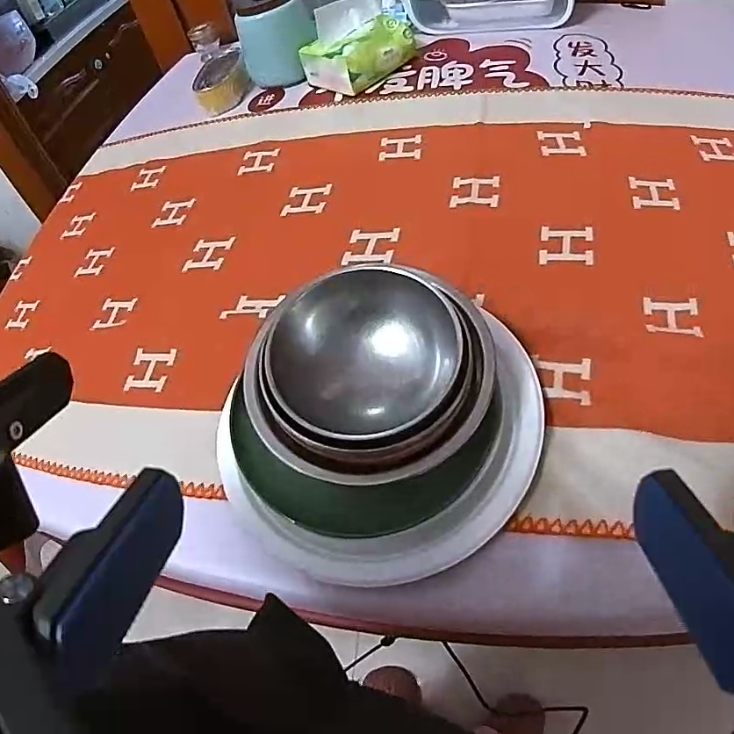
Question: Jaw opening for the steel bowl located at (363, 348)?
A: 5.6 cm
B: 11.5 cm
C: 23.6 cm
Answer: B

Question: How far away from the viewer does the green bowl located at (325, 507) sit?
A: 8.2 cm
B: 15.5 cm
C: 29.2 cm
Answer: C

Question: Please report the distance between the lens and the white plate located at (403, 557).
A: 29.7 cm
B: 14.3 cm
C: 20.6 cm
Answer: A

